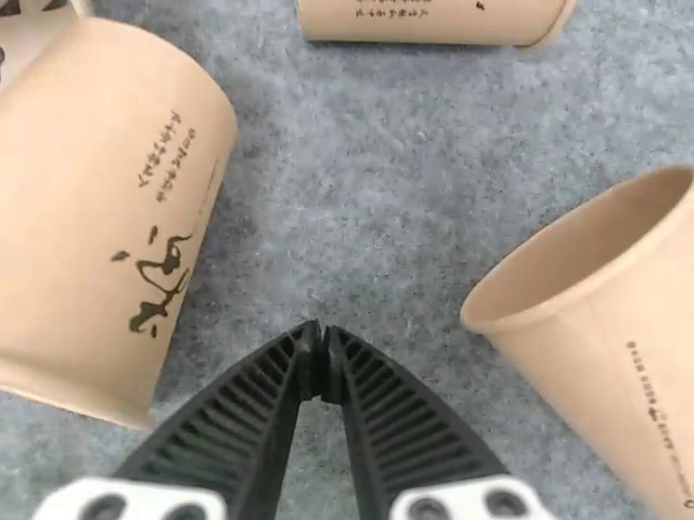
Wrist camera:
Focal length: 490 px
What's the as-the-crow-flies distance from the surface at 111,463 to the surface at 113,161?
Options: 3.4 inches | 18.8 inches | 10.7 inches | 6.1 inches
3.4 inches
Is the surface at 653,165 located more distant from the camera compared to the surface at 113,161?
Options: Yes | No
Yes
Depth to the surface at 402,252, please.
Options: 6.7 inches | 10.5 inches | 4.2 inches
6.7 inches
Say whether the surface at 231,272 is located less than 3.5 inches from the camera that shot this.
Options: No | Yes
No
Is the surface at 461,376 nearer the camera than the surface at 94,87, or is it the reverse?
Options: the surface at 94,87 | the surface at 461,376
the surface at 94,87
